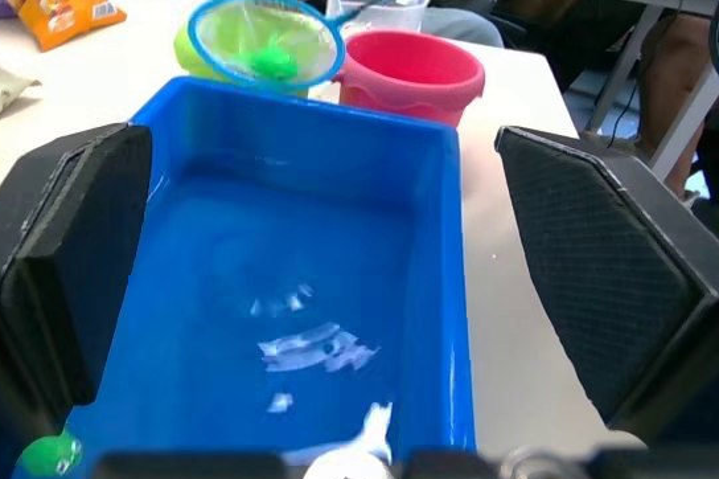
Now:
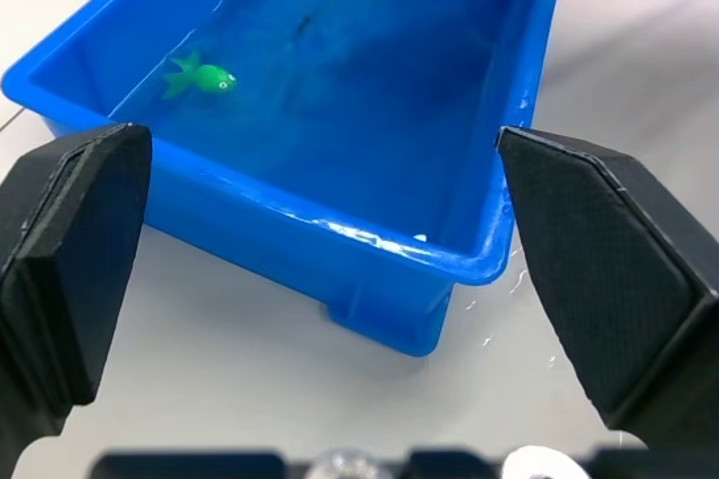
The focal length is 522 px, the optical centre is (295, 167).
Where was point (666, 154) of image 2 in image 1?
hidden
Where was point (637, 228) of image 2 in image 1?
on the gripper
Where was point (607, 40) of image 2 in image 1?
[501, 256]
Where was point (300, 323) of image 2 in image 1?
out of view
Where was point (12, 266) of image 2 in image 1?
on the gripper
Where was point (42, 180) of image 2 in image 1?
on the gripper
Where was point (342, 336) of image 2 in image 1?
out of view
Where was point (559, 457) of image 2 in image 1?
on the gripper
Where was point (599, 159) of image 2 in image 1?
on the gripper
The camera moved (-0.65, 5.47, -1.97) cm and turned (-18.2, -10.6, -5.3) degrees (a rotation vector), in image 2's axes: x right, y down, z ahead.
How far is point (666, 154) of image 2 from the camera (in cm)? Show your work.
In image 1: hidden, so can't triangulate
Depth ≈ 29.2 cm
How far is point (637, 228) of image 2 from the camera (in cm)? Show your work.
In image 1: it moves with the camera, so can't triangulate
Depth ≈ 6.3 cm
